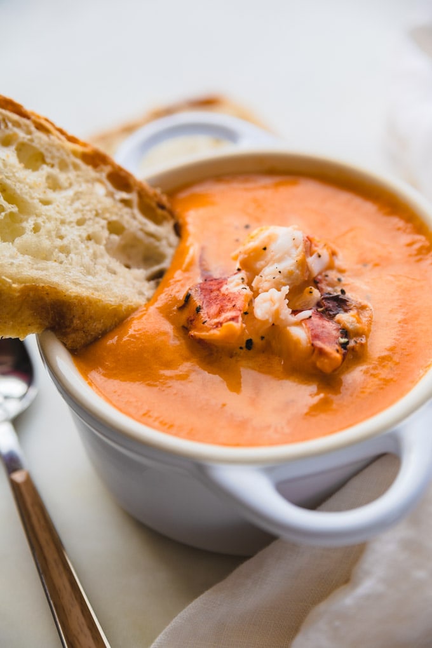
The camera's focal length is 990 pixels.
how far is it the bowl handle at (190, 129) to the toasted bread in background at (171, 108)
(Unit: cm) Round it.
7 centimetres
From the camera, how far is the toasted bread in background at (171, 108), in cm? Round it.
41 centimetres
